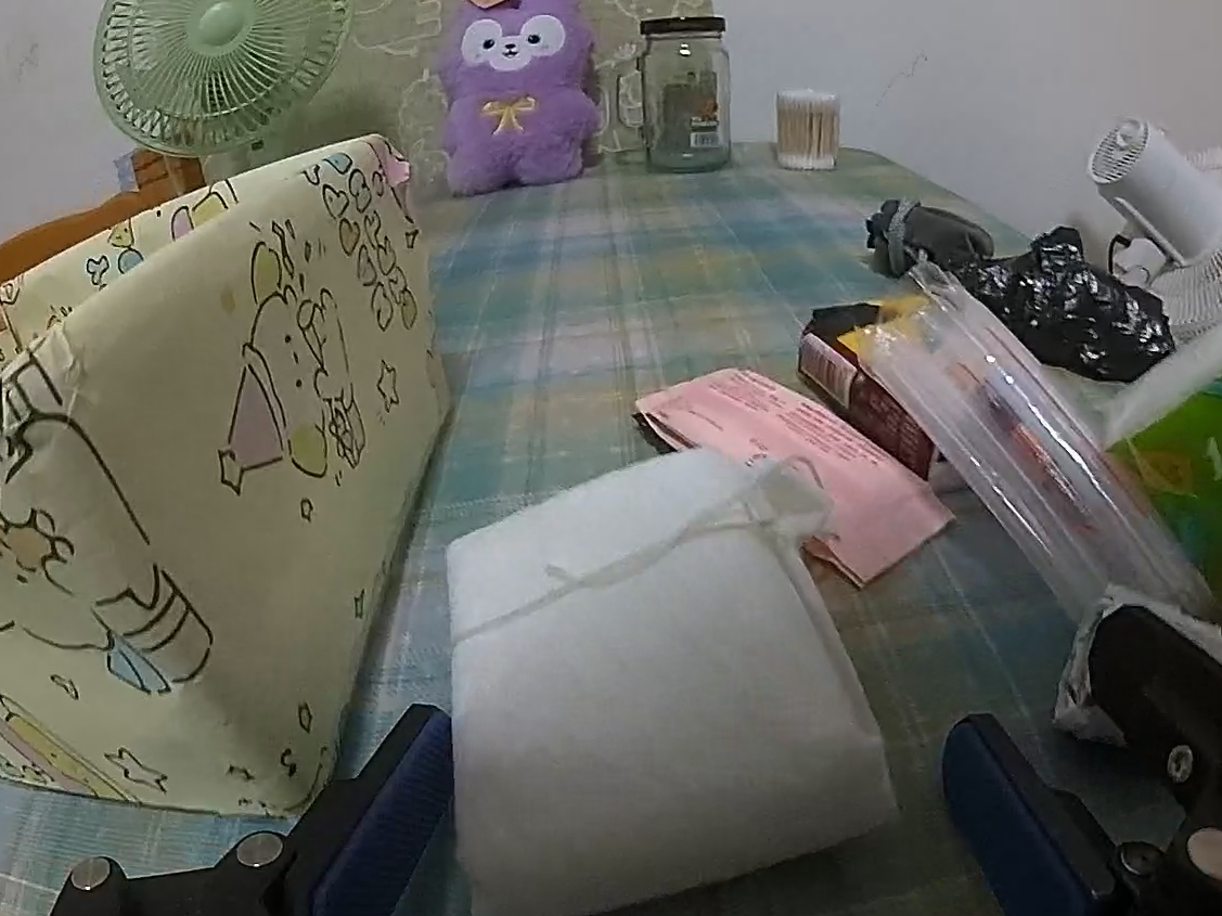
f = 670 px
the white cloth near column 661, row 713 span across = 7 centimeters
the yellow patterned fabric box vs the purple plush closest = the yellow patterned fabric box
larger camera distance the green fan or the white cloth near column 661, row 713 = the green fan
